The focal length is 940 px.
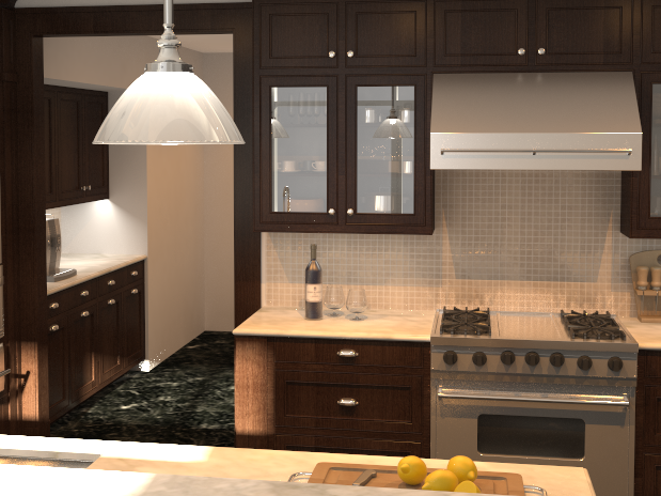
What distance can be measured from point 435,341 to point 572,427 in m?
0.73

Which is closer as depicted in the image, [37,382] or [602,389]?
[602,389]

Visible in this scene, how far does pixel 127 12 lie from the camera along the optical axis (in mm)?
5048

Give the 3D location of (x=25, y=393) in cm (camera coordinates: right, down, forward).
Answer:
(-174, 82, 540)

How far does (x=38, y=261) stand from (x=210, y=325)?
3654 millimetres

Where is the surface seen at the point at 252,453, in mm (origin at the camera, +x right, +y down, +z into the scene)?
(-226, 591, 2764)

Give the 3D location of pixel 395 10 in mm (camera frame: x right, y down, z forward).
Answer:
(318, -1160, 4543)

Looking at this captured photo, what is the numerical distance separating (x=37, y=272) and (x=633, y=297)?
10.6ft

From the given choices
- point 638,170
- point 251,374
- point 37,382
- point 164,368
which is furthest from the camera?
point 164,368

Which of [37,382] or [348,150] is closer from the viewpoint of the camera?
[348,150]

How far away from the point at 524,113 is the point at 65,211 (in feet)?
14.0

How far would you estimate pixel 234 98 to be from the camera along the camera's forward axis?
16.5ft

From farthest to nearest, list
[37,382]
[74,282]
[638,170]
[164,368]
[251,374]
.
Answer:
[164,368]
[74,282]
[37,382]
[251,374]
[638,170]

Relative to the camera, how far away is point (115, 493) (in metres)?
1.97

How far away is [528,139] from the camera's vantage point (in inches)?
167

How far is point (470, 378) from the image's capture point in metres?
4.35

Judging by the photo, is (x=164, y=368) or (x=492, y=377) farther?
(x=164, y=368)

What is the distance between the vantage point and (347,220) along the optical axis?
4700 millimetres

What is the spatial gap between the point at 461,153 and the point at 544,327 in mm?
953

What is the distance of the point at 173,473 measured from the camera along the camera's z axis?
8.55 ft

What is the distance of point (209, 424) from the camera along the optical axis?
19.8ft

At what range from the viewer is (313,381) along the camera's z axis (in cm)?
451

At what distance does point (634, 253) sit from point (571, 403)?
93 cm
